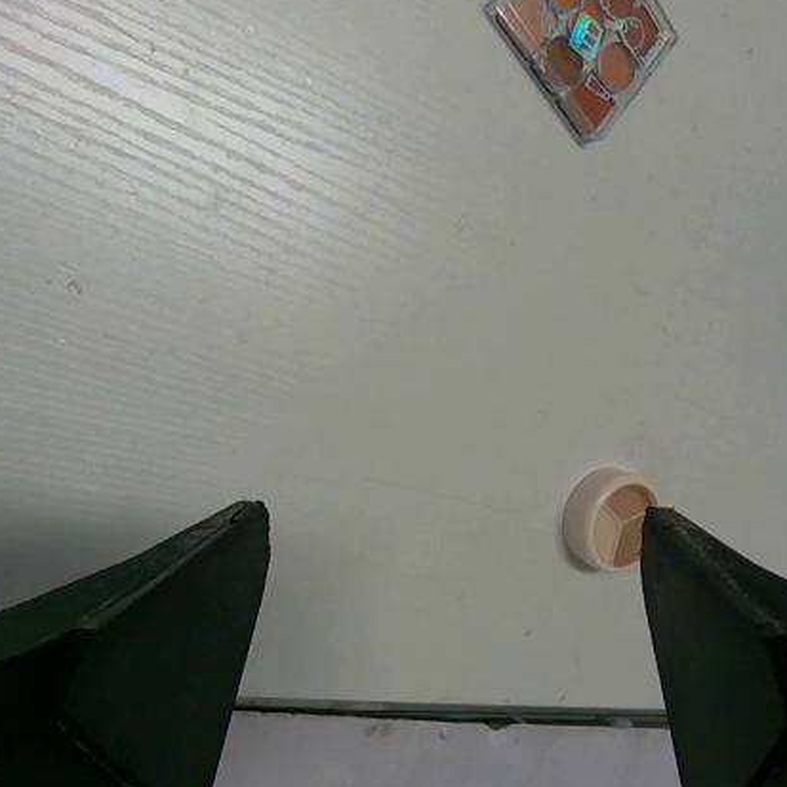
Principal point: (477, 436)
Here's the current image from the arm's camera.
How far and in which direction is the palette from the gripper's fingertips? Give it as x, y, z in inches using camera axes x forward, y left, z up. (6.4, -2.1, 7.3)
